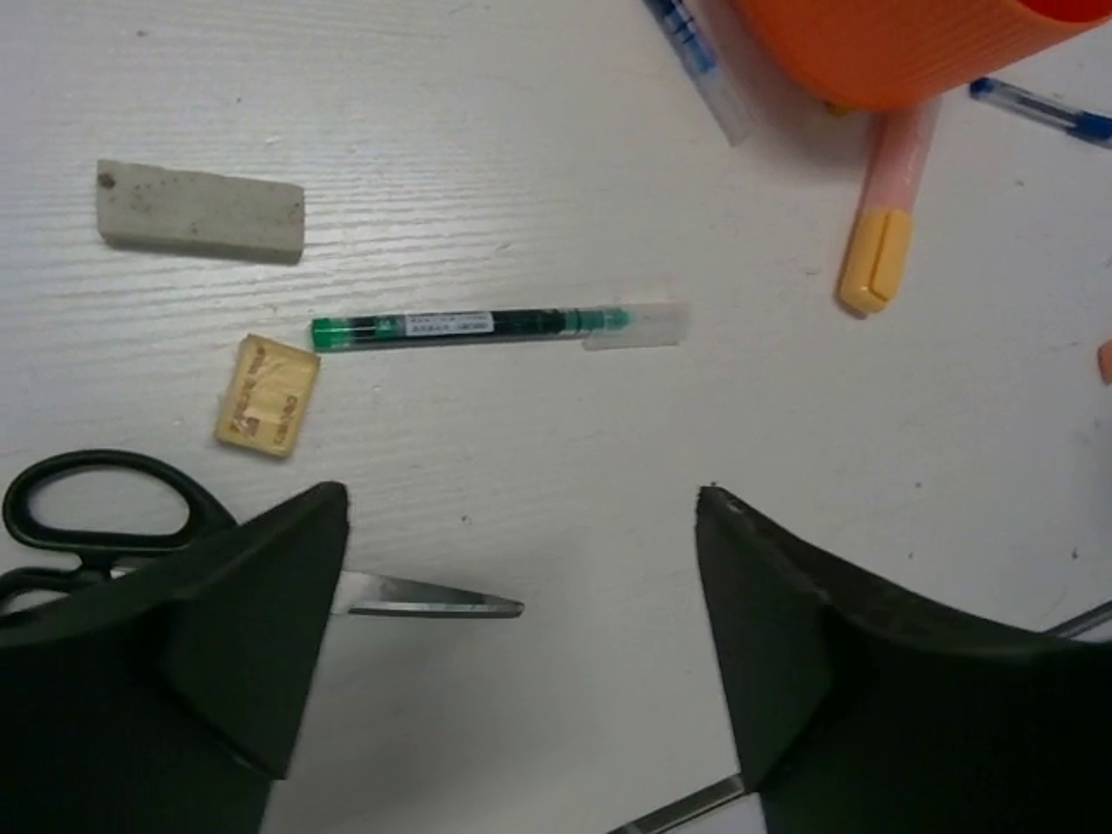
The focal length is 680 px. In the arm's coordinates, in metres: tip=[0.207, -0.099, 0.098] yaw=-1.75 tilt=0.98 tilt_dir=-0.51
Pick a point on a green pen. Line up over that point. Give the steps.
Green pen: at (619, 325)
Where the gripper would land: (411, 478)
Error right in the picture ≈ 0.076 m
Error up in the picture ≈ 0.056 m
Picture right, in the arm's axes = (cos(yaw), sin(yaw)) = (cos(-1.75), sin(-1.75)) = (-0.178, -0.984)
Picture up, in the arm's axes = (-sin(yaw), cos(yaw)) = (0.984, -0.178)
Move = error right * picture right + error up * picture up = 0.076 * (-0.178, -0.984) + 0.056 * (0.984, -0.178) = (0.042, -0.085) m
Goal = tip + move = (0.207, -0.099) + (0.042, -0.085) = (0.249, -0.184) m
Length of the move = sqrt(0.042^2 + (-0.085)^2) = 0.095 m
Lined up to begin with (within 0.02 m)? 0.095 >= 0.02, so no
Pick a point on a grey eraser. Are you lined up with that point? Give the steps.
Grey eraser: at (191, 212)
Where the gripper would land: (411, 478)
Error right in the picture ≈ -0.068 m
Error up in the picture ≈ 0.078 m
Picture right, in the arm's axes = (cos(yaw), sin(yaw)) = (cos(-1.75), sin(-1.75)) = (-0.178, -0.984)
Picture up, in the arm's axes = (-sin(yaw), cos(yaw)) = (0.984, -0.178)
Move = error right * picture right + error up * picture up = -0.068 * (-0.178, -0.984) + 0.078 * (0.984, -0.178) = (0.089, 0.053) m
Goal = tip + move = (0.207, -0.099) + (0.089, 0.053) = (0.296, -0.046) m
Length of the move = sqrt(0.089^2 + 0.053^2) = 0.104 m
Lined up (within 0.02 m)? 0.104 >= 0.02, so no
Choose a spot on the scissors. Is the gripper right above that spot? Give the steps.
Scissors: at (110, 555)
Where the gripper would land: (411, 478)
Error right in the picture ≈ -0.087 m
Error up in the picture ≈ -0.020 m
Picture right, in the arm's axes = (cos(yaw), sin(yaw)) = (cos(-1.75), sin(-1.75)) = (-0.178, -0.984)
Picture up, in the arm's axes = (-sin(yaw), cos(yaw)) = (0.984, -0.178)
Move = error right * picture right + error up * picture up = -0.087 * (-0.178, -0.984) + (-0.020) * (0.984, -0.178) = (-0.004, 0.089) m
Goal = tip + move = (0.207, -0.099) + (-0.004, 0.089) = (0.203, -0.010) m
Length of the move = sqrt((-0.004)^2 + 0.089^2) = 0.089 m
Lined up (within 0.02 m)? 0.089 >= 0.02, so no
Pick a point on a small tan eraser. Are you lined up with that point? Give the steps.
Small tan eraser: at (271, 383)
Where the gripper would land: (411, 478)
Error right in the picture ≈ -0.045 m
Error up in the picture ≈ 0.030 m
Picture right, in the arm's axes = (cos(yaw), sin(yaw)) = (cos(-1.75), sin(-1.75)) = (-0.178, -0.984)
Picture up, in the arm's axes = (-sin(yaw), cos(yaw)) = (0.984, -0.178)
Move = error right * picture right + error up * picture up = -0.045 * (-0.178, -0.984) + 0.030 * (0.984, -0.178) = (0.038, 0.039) m
Goal = tip + move = (0.207, -0.099) + (0.038, 0.039) = (0.245, -0.060) m
Length of the move = sqrt(0.038^2 + 0.039^2) = 0.054 m
Lined up (within 0.02 m)? 0.054 >= 0.02, so no
